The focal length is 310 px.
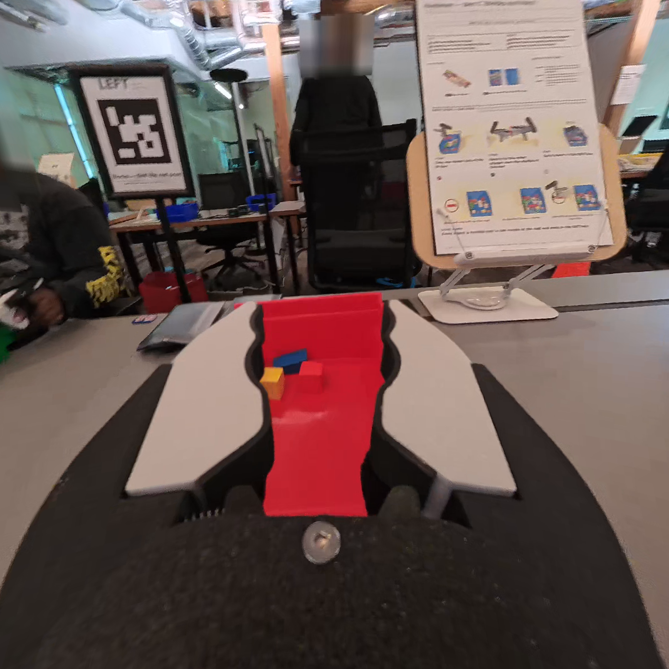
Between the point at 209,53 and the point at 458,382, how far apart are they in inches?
255.74

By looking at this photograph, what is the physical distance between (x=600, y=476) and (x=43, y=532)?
39.2 cm

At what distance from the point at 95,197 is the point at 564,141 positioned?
133.9 centimetres

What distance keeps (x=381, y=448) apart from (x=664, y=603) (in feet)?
0.952

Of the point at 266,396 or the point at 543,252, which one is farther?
the point at 543,252

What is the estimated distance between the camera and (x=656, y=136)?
468.0 cm

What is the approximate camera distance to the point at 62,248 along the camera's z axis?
0.876 meters

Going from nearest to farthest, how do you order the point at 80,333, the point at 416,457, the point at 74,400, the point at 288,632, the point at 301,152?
the point at 288,632
the point at 416,457
the point at 74,400
the point at 80,333
the point at 301,152

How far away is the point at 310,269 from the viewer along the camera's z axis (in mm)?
1465

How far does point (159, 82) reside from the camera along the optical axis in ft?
2.506

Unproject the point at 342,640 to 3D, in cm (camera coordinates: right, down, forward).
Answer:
(0.1, 3.9, 4.1)

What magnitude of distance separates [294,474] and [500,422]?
0.271 meters

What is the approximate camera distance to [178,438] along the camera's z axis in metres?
0.069

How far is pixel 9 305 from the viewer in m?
0.548

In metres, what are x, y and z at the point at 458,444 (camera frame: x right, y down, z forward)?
(0.027, 0.024, 0.070)

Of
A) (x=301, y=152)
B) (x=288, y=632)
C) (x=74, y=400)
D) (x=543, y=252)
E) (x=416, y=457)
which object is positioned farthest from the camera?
(x=301, y=152)

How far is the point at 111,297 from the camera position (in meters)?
0.879

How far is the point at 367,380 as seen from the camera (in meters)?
0.432

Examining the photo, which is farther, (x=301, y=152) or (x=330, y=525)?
(x=301, y=152)

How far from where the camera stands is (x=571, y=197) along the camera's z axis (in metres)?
0.508

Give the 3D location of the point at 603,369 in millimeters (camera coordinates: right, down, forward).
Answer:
(366, 48, 434)

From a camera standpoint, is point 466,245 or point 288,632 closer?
point 288,632
